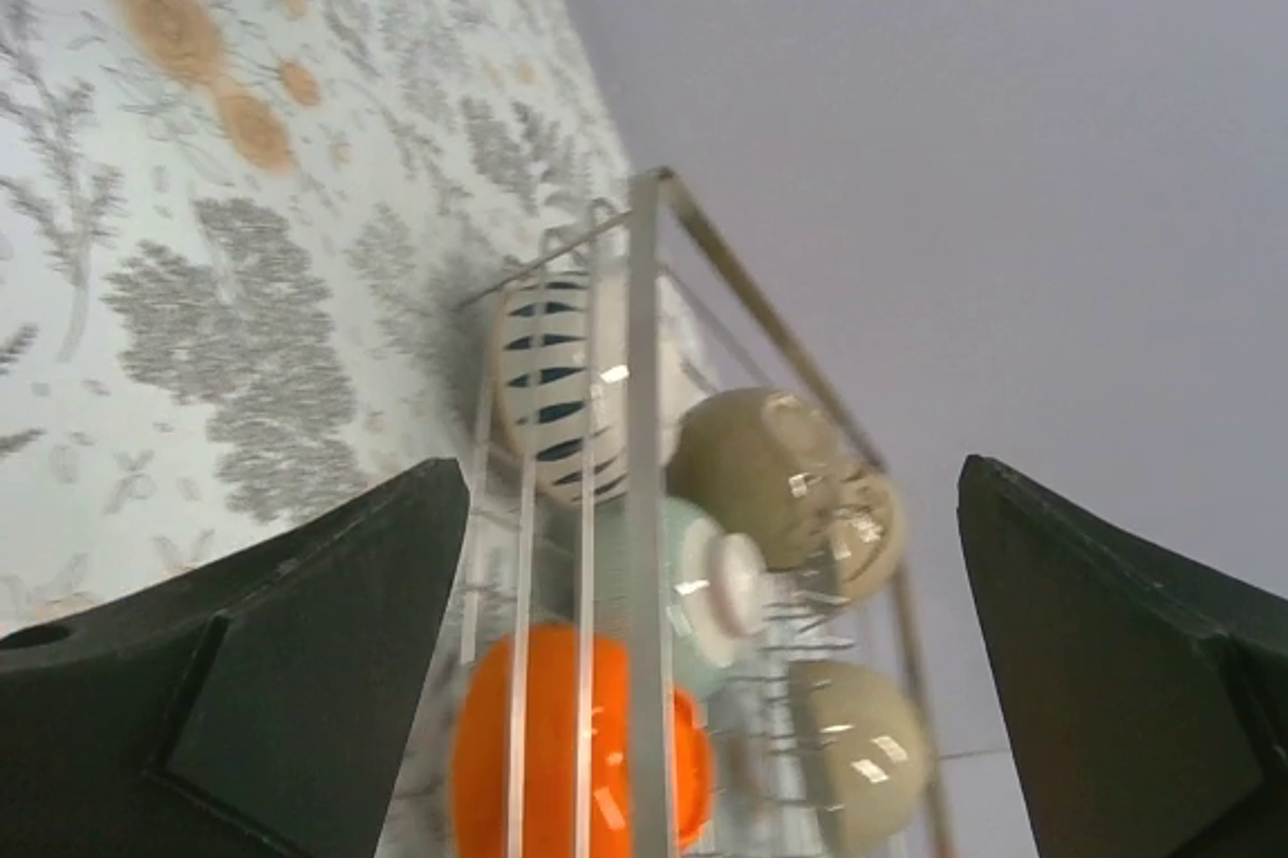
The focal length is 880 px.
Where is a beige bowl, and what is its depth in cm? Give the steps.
Location: (863, 740)
Opposite edges: (803, 765), (931, 740)
Apparent size = √((931 - 803)² + (765 - 740)²) = 130 px
Physical size ≈ 7.8 cm
Distance from the camera = focal length × physical size / apparent size = 880 × 7.8 / 130 = 52.8 cm
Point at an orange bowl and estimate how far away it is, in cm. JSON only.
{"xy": [480, 751], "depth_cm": 28.8}
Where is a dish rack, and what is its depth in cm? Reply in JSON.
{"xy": [758, 836], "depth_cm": 56.0}
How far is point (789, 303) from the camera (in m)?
0.72
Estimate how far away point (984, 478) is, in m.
0.13
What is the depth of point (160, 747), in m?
0.07
